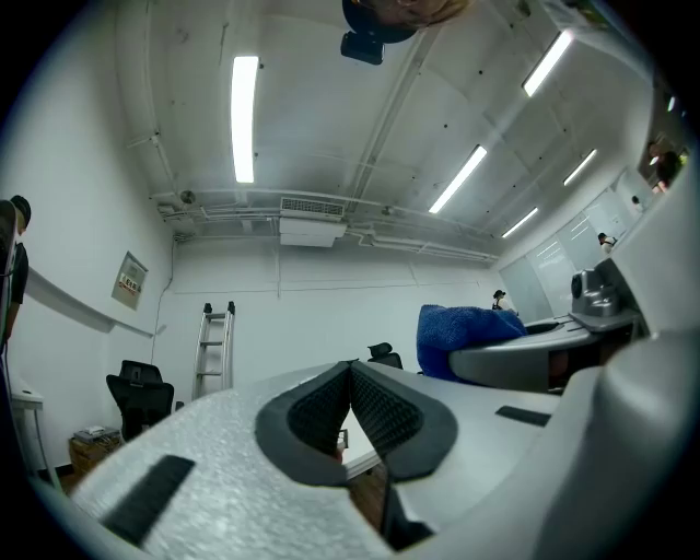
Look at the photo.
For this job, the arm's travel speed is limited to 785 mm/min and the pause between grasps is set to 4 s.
Q1. Report the point-to-point distance between the cloth at (465, 335) and the point at (221, 240).
A1. I'd say 3.42 m.

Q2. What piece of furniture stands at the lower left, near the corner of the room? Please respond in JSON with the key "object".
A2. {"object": "black office chair"}

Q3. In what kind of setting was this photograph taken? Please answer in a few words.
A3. An indoor room with white walls

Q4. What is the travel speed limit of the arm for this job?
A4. The arm's travel speed is limited to 785 mm/min.

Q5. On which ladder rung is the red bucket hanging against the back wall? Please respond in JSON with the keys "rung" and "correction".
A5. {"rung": null, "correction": "No red bucket is hanging on the ladder; it is simply leaning against the wall."}

